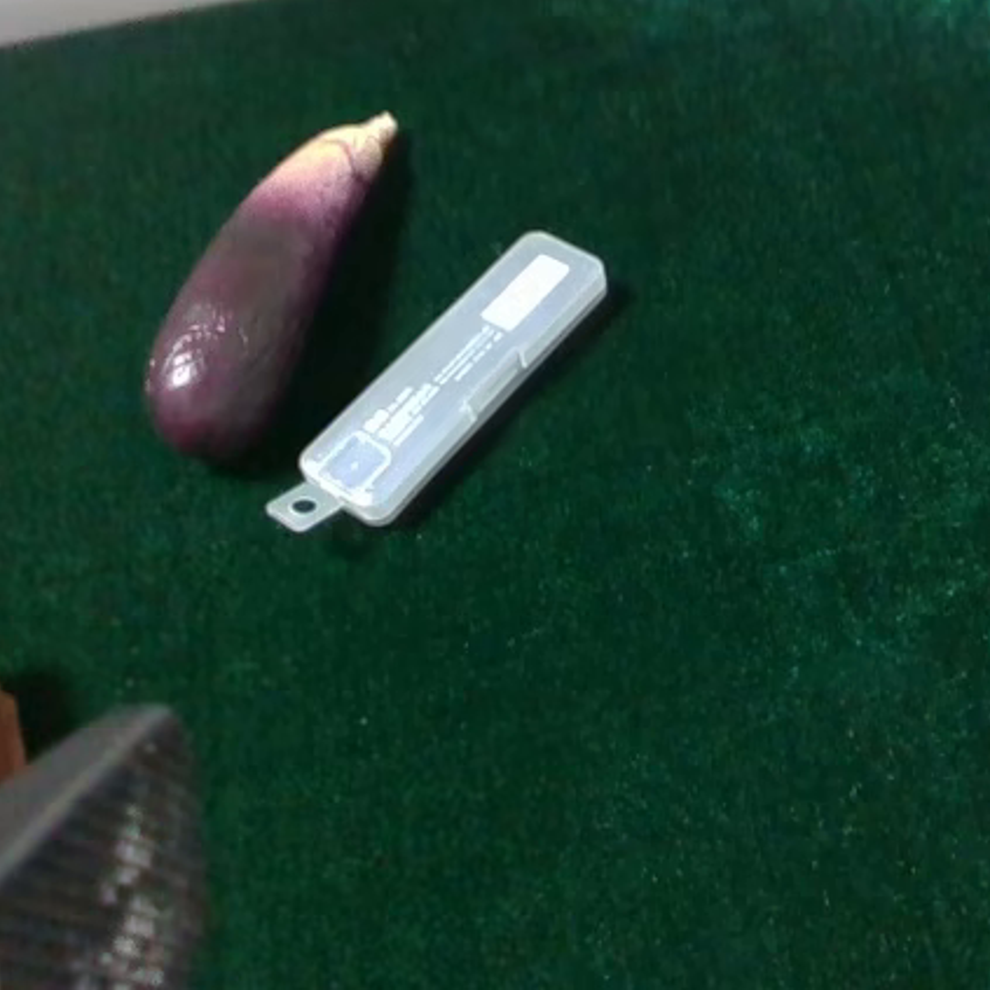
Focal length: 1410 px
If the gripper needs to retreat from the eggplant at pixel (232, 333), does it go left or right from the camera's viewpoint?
right
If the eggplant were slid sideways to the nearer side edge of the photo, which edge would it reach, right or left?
left
